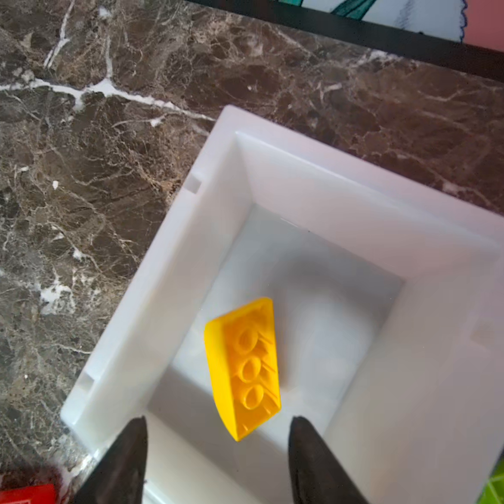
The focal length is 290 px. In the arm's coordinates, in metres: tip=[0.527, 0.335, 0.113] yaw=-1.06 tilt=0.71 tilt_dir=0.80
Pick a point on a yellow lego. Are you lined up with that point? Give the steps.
Yellow lego: at (245, 366)
Spot straight below the gripper: (239, 400)
Error right in the picture ≈ 0.003 m
Error up in the picture ≈ 0.016 m
Picture right, in the arm's axes = (cos(yaw), sin(yaw)) = (cos(-1.06), sin(-1.06)) = (0.489, -0.872)
Picture up, in the arm's axes = (-sin(yaw), cos(yaw)) = (0.872, 0.489)
Move = error right × picture right + error up × picture up = 0.003 × (0.489, -0.872) + 0.016 × (0.872, 0.489) = (0.015, 0.005) m
New position = tip + move = (0.527, 0.335) + (0.015, 0.005) = (0.542, 0.340) m
Distance to move = √(0.015² + 0.005²) = 0.016 m
Lined up (within 0.02 m)? 0.016 < 0.02, so yes
